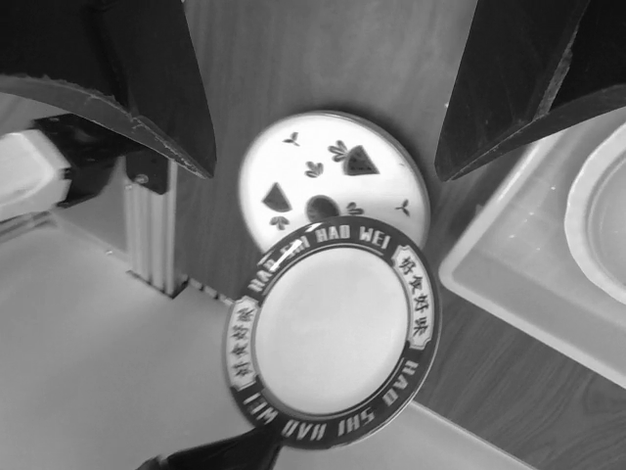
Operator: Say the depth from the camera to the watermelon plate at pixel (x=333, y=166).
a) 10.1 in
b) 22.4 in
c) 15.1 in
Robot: c)
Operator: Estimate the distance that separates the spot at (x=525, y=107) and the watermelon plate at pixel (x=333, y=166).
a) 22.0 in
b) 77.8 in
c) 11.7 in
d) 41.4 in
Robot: c)
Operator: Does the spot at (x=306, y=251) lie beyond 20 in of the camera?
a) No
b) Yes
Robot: a)
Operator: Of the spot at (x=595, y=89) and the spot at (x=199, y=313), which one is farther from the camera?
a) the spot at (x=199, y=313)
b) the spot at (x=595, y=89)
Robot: a)
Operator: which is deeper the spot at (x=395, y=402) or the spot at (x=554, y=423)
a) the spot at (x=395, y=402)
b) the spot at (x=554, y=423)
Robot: b)
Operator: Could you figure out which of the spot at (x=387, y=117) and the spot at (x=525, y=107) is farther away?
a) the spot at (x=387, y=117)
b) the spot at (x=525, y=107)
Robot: a)
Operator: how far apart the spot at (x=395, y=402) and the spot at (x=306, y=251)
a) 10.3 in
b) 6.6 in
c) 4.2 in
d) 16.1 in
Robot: b)
